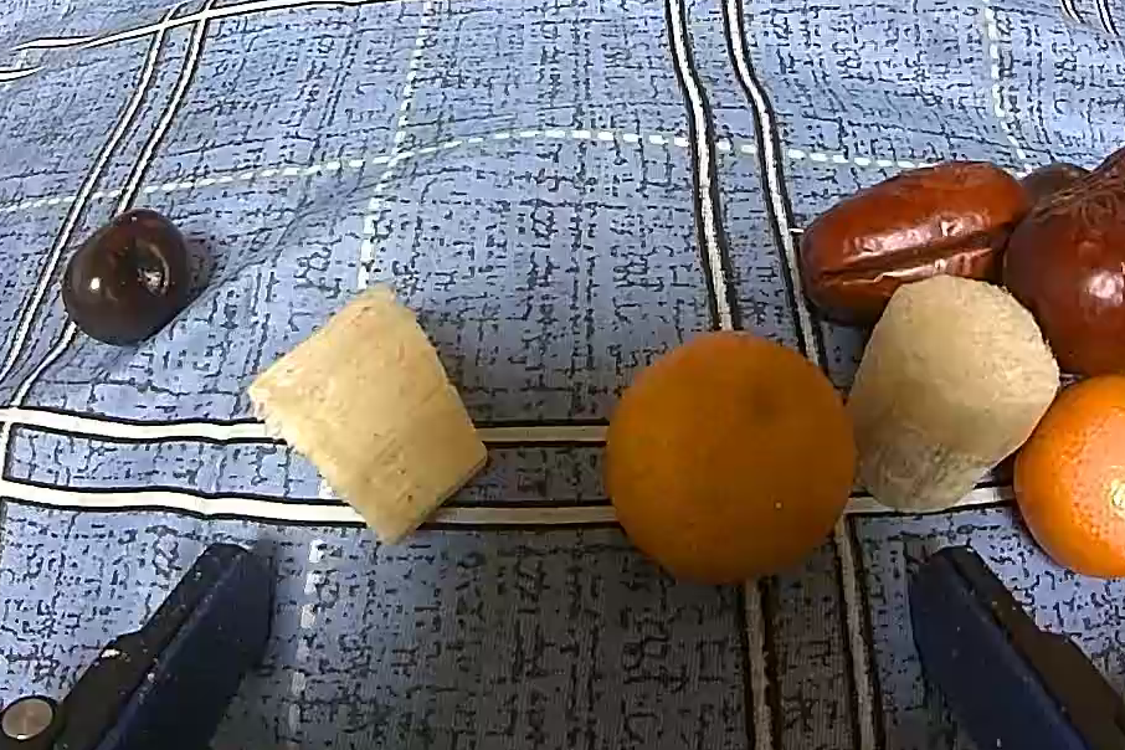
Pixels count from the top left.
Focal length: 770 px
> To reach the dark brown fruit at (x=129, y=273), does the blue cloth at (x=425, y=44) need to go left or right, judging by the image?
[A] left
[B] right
[A] left
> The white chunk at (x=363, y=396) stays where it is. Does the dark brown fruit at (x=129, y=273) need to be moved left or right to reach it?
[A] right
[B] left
[A] right
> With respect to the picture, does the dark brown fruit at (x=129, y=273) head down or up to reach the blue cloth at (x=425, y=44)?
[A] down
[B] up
[B] up
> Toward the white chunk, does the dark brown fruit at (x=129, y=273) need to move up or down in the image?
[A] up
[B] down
[B] down
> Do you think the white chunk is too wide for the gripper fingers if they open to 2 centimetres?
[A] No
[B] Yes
[B] Yes
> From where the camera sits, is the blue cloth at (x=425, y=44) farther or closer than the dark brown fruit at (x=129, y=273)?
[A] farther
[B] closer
[A] farther
